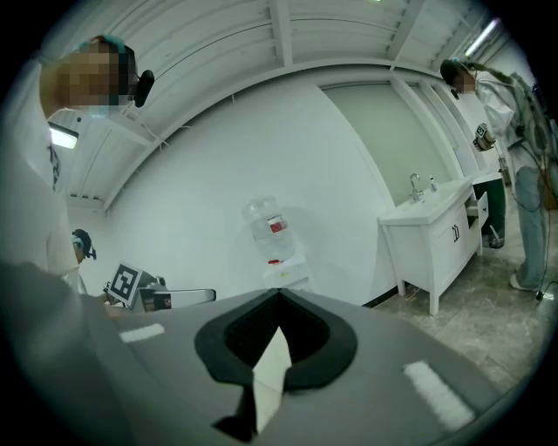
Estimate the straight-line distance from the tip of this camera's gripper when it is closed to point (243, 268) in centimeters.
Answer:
113.0

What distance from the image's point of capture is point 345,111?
1151 millimetres

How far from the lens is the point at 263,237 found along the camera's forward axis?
0.837 m

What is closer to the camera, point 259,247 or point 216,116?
point 259,247

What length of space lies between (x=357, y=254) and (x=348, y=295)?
39.2cm

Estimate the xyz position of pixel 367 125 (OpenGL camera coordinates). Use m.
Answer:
(0.992, 1.093, -1.116)

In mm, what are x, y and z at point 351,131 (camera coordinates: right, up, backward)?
(709, 891, -1042)

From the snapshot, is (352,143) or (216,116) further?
(216,116)

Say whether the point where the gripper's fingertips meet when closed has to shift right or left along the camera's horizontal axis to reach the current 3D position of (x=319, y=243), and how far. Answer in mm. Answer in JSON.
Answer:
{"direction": "right", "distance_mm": 341}

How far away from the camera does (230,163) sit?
3.814 feet

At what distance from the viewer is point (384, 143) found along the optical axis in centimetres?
108.7

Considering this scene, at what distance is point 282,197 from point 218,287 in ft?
3.476

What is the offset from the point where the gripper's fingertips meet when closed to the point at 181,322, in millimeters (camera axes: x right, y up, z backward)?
(-41, 4, 60)

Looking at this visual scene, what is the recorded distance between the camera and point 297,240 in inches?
42.64

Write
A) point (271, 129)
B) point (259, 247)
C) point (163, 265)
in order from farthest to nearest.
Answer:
point (163, 265)
point (271, 129)
point (259, 247)

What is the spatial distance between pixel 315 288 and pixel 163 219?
1.726m

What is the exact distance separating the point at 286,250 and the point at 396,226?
2.860 ft

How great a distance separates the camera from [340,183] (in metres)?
1.048

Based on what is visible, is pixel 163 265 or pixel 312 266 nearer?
pixel 312 266

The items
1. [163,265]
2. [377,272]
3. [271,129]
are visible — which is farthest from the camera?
[163,265]

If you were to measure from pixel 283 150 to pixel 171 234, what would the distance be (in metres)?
1.491

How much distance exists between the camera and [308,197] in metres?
1.078

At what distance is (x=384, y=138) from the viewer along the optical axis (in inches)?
42.81

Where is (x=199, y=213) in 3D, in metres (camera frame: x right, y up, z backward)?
(-0.800, 0.088, -1.190)

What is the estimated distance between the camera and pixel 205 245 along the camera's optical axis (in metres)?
1.176

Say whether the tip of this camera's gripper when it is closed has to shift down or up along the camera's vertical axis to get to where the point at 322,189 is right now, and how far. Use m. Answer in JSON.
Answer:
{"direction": "up", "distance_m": 0.335}

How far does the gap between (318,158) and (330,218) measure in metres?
0.533
